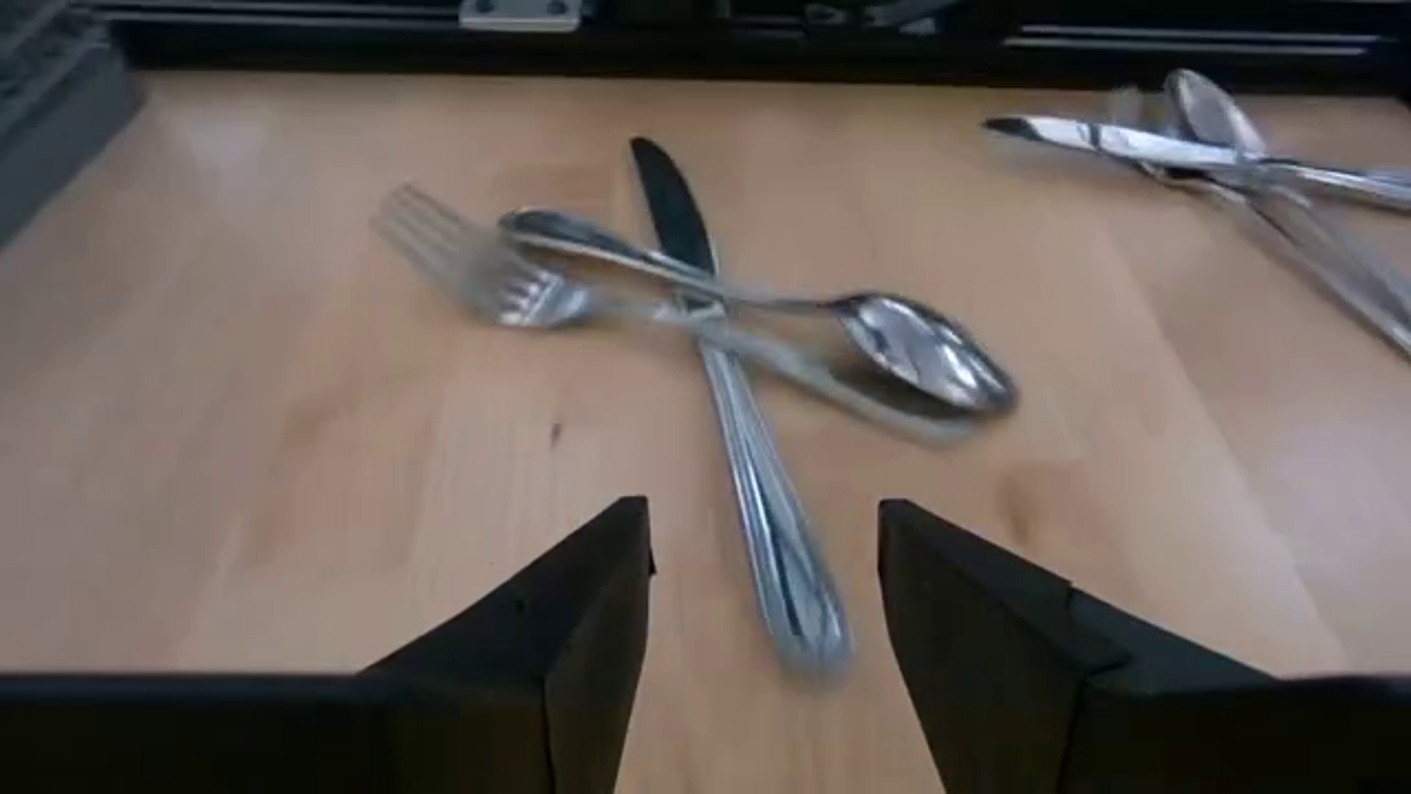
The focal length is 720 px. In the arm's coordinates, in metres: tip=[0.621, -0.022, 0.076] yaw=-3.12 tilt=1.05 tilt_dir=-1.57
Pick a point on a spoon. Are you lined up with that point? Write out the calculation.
Spoon: at (916, 349)
Where the gripper would land if lowered vertically: (748, 686)
Gap right in the image ≈ 0.055 m
Gap up in the image ≈ 0.099 m
Image right, in the arm's axes = (cos(yaw), sin(yaw)) = (cos(-3.12), sin(-3.12)) = (-1.000, -0.022)
Image up, in the arm's axes = (-sin(yaw), cos(yaw)) = (0.022, -1.000)
Move = gap right · image right + gap up · image up = 0.055 · (-1.000, -0.022) + 0.099 · (0.022, -1.000) = (-0.053, -0.100) m
Target = tip + move = (0.621, -0.022) + (-0.053, -0.100) = (0.568, -0.122) m
Distance to move = √((-0.053)² + (-0.100)²) = 0.113 m
Lined up (within 0.02 m)? 0.113 ≥ 0.02, so no
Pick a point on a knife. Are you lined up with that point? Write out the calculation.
Knife: at (739, 420)
Where the gripper would land if lowered vertically: (748, 686)
Gap right in the image ≈ 0.000 m
Gap up in the image ≈ 0.073 m
Image right, in the arm's axes = (cos(yaw), sin(yaw)) = (cos(-3.12), sin(-3.12)) = (-1.000, -0.022)
Image up, in the arm's axes = (-sin(yaw), cos(yaw)) = (0.022, -1.000)
Move = gap right · image right + gap up · image up = 0.000 · (-1.000, -0.022) + 0.073 · (0.022, -1.000) = (0.002, -0.073) m
Target = tip + move = (0.621, -0.022) + (0.002, -0.073) = (0.623, -0.095) m
Distance to move = √(0.002² + (-0.073)²) = 0.073 m
Lined up (within 0.02 m)? 0.073 ≥ 0.02, so no
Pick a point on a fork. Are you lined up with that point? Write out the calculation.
Fork: at (475, 263)
Where the gripper would land if lowered vertically: (748, 686)
Gap right in the image ≈ -0.088 m
Gap up in the image ≈ 0.137 m
Image right, in the arm's axes = (cos(yaw), sin(yaw)) = (cos(-3.12), sin(-3.12)) = (-1.000, -0.022)
Image up, in the arm's axes = (-sin(yaw), cos(yaw)) = (0.022, -1.000)
Move = gap right · image right + gap up · image up = -0.088 · (-1.000, -0.022) + 0.137 · (0.022, -1.000) = (0.091, -0.135) m
Target = tip + move = (0.621, -0.022) + (0.091, -0.135) = (0.712, -0.157) m
Distance to move = √(0.091² + (-0.135)²) = 0.163 m
Lined up (within 0.02 m)? 0.163 ≥ 0.02, so no
